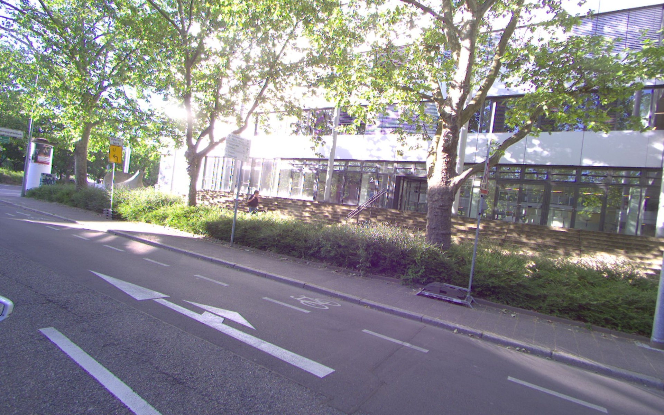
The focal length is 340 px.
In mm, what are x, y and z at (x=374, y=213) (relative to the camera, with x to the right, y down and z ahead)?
(2136, -157, 17807)

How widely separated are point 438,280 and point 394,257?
1.19m

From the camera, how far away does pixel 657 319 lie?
5.80 m

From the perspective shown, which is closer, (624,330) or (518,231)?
(624,330)

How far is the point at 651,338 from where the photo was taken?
600 cm

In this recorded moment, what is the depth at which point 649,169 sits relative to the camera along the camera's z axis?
1597cm

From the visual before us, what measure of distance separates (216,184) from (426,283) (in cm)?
2766

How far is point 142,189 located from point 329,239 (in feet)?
44.6

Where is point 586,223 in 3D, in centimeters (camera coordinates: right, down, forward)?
(1467, 36, 1981)

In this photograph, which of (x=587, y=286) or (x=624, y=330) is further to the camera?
(x=587, y=286)

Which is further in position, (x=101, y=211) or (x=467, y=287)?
(x=101, y=211)

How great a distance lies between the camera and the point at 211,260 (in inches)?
358

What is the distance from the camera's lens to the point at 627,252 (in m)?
11.9

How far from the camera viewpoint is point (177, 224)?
13.2 m

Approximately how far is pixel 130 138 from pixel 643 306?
29.5 meters

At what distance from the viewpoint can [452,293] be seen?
23.5 feet

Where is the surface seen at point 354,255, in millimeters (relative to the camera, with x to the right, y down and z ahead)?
(565, 1011, 9251)

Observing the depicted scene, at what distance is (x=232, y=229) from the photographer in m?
12.0

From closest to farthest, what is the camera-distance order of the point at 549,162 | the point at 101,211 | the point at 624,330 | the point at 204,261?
the point at 624,330 < the point at 204,261 < the point at 101,211 < the point at 549,162

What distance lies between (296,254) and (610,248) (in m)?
11.4

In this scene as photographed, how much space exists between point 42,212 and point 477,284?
18.1 meters

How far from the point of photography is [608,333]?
6.25 meters

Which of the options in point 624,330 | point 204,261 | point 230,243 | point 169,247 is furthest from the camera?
point 230,243
